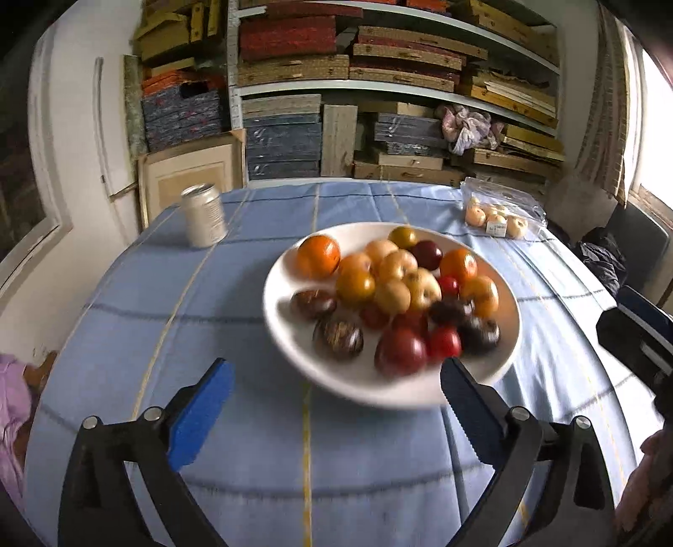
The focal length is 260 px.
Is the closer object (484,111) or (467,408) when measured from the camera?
(467,408)

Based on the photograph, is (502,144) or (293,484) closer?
(293,484)

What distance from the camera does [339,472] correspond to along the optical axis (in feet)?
0.471

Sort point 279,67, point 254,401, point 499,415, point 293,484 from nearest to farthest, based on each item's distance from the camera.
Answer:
point 499,415
point 293,484
point 254,401
point 279,67

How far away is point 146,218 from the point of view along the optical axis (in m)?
1.134

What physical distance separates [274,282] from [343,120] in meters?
1.173

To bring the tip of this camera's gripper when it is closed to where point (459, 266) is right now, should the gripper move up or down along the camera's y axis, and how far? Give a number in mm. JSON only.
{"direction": "up", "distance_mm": 56}

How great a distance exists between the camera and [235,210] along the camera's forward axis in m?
0.465

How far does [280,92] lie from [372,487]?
1.411 m

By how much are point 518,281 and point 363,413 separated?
0.950 ft

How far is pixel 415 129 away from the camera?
3.562 feet

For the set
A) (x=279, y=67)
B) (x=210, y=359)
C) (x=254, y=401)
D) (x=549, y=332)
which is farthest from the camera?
(x=279, y=67)

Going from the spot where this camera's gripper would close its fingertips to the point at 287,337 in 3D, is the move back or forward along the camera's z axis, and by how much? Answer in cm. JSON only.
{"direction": "forward", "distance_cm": 6.9}

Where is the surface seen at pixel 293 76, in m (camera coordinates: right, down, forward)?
(-0.204, -0.960, 0.885)

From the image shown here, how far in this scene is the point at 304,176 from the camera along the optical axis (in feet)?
4.119

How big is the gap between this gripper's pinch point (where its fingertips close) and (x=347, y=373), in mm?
69

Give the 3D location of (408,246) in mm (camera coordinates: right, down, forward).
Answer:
(85, -48, 303)

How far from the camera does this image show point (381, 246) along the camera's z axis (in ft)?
0.947

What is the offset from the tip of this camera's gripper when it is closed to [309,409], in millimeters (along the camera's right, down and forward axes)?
(-21, 59, 51)

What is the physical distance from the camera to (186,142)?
1.024 meters

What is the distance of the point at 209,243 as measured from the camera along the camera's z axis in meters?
0.355

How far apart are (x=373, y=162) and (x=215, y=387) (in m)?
1.331

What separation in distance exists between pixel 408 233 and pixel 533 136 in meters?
1.439

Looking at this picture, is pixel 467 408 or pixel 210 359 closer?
pixel 467 408

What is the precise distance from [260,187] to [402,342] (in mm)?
1261

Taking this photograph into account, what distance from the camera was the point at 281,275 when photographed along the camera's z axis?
0.855 ft

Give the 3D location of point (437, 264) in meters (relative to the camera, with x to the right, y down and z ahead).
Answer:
(0.114, -0.026, 0.282)
